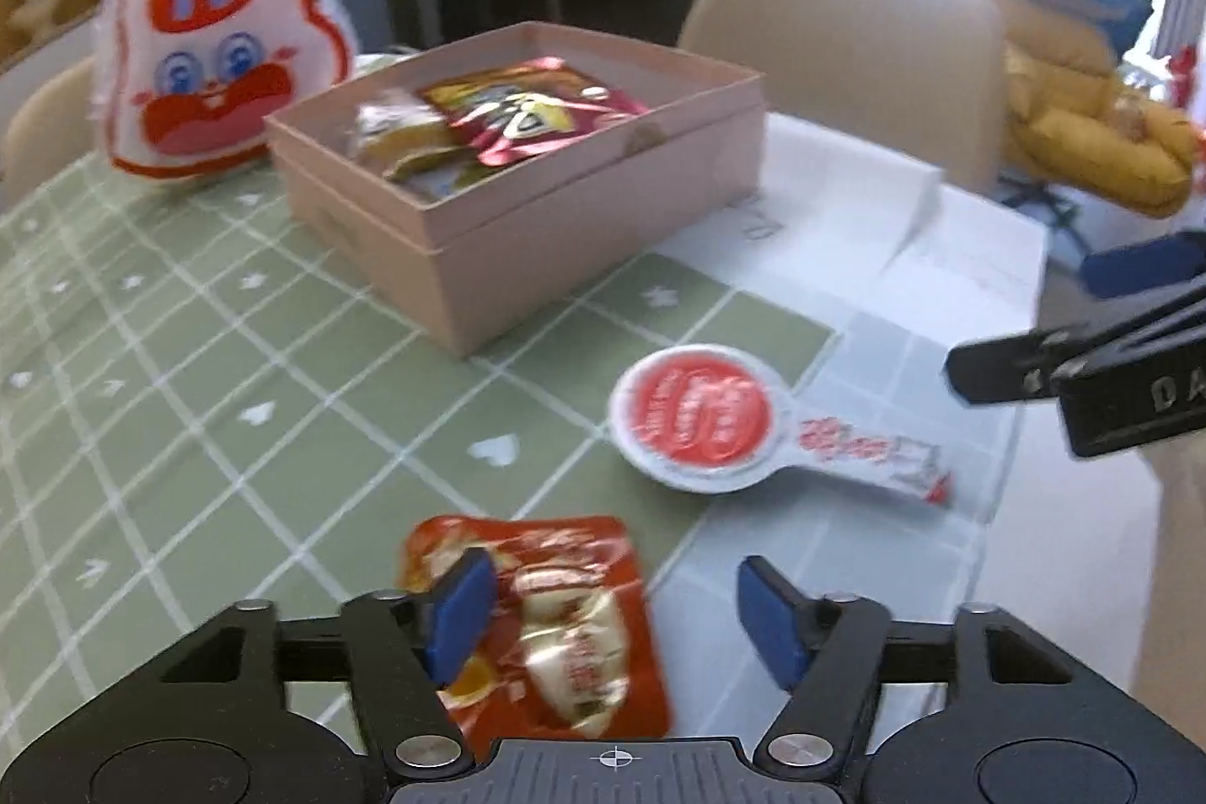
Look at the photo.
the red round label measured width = 2 inches.
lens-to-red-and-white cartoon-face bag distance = 12 inches.
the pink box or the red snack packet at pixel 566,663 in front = The red snack packet.
